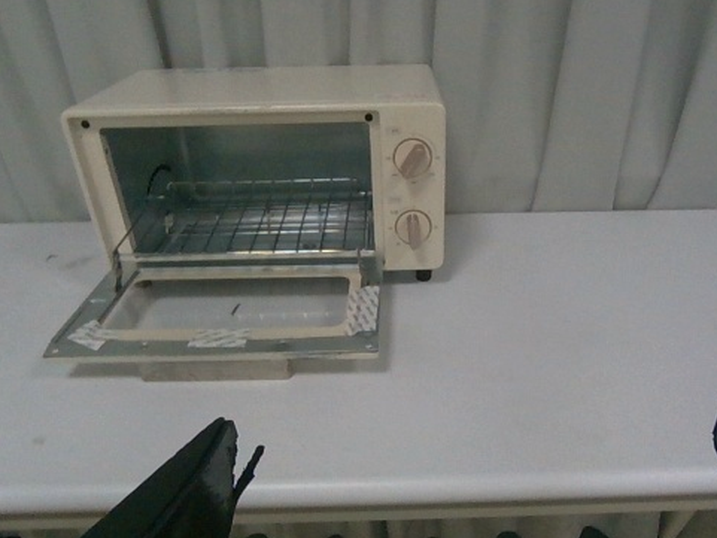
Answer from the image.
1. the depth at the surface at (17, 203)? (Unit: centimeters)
83.8 centimetres
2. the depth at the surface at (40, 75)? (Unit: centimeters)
74.1 centimetres
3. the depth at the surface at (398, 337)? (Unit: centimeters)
57.5 centimetres
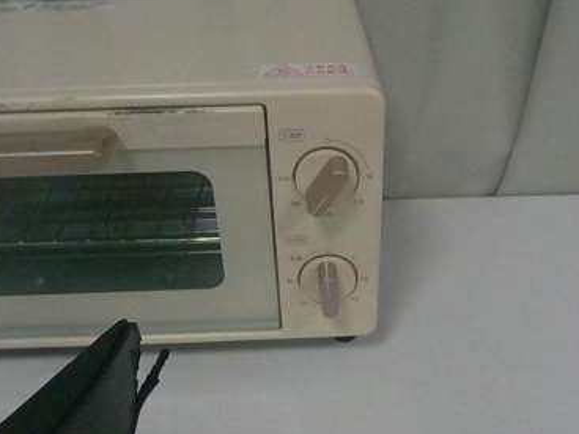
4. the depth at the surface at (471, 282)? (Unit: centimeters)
51.1 centimetres
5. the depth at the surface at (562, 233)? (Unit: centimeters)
56.2 centimetres
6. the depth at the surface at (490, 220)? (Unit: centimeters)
58.2 centimetres
